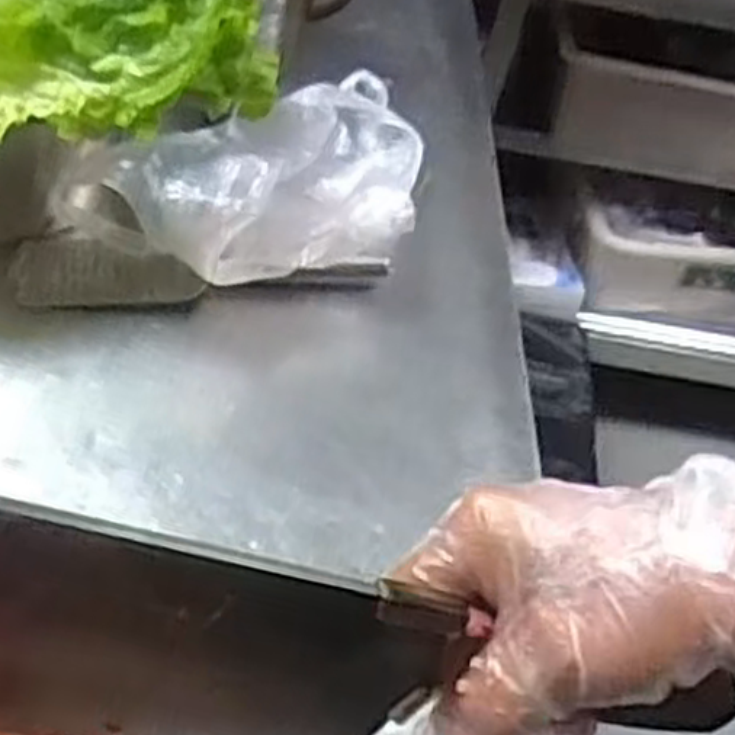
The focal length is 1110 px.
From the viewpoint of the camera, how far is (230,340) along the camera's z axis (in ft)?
2.027

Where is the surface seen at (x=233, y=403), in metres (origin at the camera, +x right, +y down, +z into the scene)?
(-0.071, 0.019, 0.589)

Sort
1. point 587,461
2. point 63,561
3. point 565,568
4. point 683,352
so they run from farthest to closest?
point 683,352
point 587,461
point 565,568
point 63,561

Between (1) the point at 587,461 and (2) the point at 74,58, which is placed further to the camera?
(1) the point at 587,461

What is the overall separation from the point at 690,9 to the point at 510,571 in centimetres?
129.1

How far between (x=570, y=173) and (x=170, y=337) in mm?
1121

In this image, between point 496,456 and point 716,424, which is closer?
point 496,456

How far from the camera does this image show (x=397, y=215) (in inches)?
24.94

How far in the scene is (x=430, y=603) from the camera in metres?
0.312

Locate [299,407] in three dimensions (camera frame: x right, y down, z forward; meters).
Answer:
(-0.036, 0.021, 0.597)

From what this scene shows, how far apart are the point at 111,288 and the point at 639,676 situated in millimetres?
403

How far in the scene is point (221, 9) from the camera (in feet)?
1.887

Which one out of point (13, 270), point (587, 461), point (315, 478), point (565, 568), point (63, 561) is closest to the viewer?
point (63, 561)

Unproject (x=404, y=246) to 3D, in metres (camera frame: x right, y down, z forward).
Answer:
(0.023, -0.075, 0.684)

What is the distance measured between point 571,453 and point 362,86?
849 mm

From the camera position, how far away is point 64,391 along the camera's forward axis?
575mm

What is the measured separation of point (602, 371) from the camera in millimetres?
1689

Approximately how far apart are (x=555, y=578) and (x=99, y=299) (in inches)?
15.02

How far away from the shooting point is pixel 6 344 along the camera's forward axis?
59.4cm

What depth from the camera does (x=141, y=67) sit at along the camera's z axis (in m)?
0.567

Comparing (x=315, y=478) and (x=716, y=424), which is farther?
(x=716, y=424)

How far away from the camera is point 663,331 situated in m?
1.728

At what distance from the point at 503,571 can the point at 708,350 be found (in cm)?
152.5
